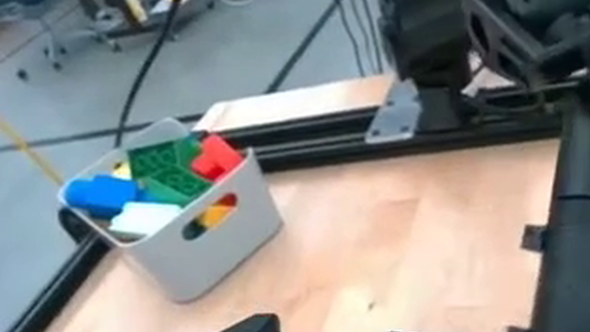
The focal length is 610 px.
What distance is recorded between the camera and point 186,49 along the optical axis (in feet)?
13.690

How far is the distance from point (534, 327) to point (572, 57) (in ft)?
0.321

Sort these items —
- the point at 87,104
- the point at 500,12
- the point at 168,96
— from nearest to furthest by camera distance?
the point at 500,12 < the point at 168,96 < the point at 87,104

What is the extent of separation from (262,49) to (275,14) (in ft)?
1.772

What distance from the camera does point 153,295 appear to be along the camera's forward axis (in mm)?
585

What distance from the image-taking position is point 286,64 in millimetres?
3269

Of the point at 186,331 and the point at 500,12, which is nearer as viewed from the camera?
the point at 500,12

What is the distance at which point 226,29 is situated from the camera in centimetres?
418.5

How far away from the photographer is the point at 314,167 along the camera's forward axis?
64.6 centimetres

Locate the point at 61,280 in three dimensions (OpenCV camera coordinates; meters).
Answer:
(-0.226, 0.115, 0.642)

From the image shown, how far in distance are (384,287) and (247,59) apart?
3.231 meters

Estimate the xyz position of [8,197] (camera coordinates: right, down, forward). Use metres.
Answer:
(-1.385, 0.171, 3.303)

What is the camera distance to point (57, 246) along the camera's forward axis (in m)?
2.680

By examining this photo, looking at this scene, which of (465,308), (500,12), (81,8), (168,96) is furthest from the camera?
(81,8)

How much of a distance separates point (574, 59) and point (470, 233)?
0.949ft

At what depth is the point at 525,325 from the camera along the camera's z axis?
0.372 metres

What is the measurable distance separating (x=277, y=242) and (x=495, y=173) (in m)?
0.208

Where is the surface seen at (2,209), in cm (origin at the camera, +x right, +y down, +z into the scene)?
(-137.9, 22.1, 322.2)

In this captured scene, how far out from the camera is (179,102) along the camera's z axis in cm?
347.1

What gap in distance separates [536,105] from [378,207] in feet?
0.558

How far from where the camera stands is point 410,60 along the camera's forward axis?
1.740 ft

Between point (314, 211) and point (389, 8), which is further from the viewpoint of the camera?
point (314, 211)
